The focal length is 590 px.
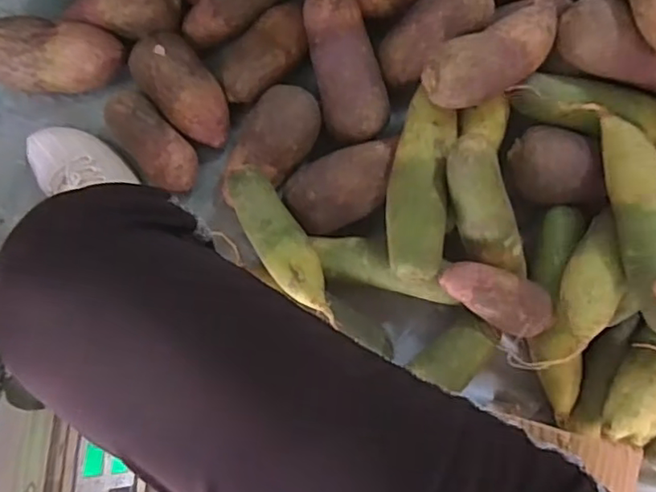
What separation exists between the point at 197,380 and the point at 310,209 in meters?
0.358

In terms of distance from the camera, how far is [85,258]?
0.925 ft

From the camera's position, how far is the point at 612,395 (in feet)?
2.014

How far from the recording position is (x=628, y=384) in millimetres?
606

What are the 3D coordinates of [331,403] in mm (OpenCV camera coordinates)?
(2, 86, 326)

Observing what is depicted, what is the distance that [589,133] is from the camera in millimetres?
633

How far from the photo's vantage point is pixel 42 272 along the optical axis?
0.273m

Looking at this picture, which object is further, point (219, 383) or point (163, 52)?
point (163, 52)

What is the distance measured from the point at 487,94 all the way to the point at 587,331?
24.6 cm

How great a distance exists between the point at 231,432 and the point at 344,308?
36.6cm

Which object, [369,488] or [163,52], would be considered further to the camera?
[163,52]

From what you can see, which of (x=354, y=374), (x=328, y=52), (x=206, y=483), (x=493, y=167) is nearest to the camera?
(x=206, y=483)

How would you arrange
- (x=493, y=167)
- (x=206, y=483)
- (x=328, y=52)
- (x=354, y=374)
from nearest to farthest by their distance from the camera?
1. (x=206, y=483)
2. (x=354, y=374)
3. (x=493, y=167)
4. (x=328, y=52)

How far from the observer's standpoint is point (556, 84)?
62.5 centimetres

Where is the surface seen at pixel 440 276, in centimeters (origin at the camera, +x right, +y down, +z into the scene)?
(11.5, 3.2, 62.2)

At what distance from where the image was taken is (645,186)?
1.857 ft

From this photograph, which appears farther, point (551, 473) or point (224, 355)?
point (551, 473)

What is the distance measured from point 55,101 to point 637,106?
2.196 feet

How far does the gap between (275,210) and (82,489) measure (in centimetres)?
36.2

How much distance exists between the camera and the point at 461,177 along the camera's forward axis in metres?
0.582

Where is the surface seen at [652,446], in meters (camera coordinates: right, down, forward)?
(0.335, 0.208, 0.646)

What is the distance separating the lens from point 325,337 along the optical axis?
0.342 meters

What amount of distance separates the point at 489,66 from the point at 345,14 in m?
0.162
